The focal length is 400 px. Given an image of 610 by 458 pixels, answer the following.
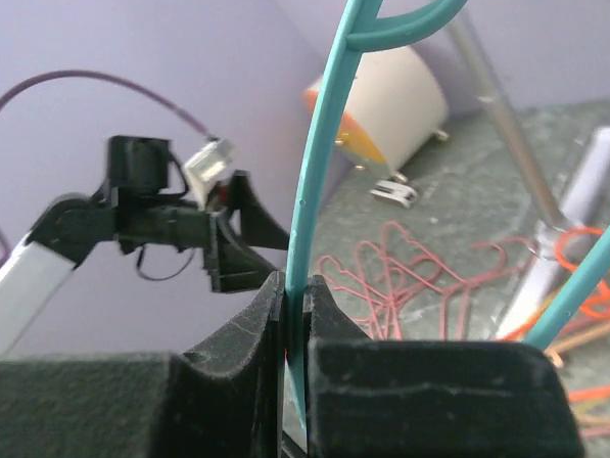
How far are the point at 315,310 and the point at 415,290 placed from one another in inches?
22.45

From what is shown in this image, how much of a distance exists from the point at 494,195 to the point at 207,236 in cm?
47.1

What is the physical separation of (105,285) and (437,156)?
0.691m

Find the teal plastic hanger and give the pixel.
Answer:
[310,173]

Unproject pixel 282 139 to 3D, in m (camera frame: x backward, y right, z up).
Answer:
(-0.925, -0.051, 0.205)

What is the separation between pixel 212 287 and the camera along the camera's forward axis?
0.449 m

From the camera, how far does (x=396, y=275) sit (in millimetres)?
687

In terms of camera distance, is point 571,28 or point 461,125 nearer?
point 571,28

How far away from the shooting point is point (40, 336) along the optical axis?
2.311ft

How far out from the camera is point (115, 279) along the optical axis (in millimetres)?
764

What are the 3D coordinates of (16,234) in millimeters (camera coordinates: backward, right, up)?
(-671, -477, -9)

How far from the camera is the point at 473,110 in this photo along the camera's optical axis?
2.683 ft

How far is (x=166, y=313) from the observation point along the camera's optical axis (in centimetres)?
82.5

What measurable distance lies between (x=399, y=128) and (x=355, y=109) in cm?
9.3

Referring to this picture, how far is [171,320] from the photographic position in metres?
0.832

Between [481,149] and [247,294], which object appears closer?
[481,149]

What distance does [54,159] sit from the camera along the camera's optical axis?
27.10 inches

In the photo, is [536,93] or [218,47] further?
[218,47]
